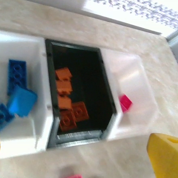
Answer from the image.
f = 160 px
**real length of the black bin at column 86, row 66, in inches? Round it. Number only.**
7

